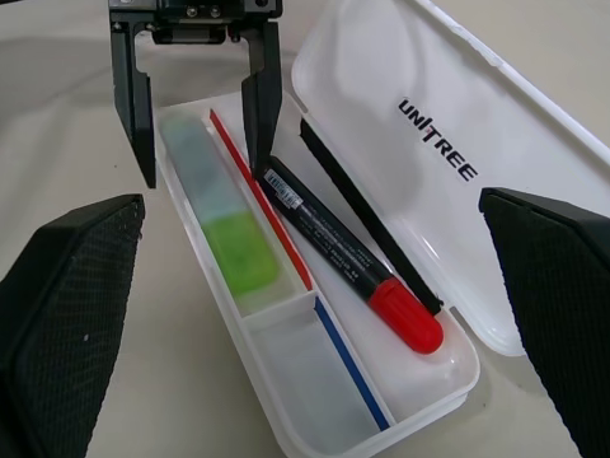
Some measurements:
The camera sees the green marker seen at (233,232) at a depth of 9.2 inches.
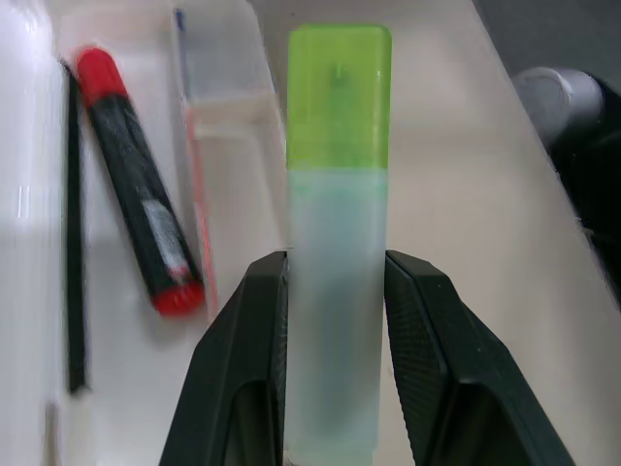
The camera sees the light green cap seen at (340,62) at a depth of 3.5 inches.
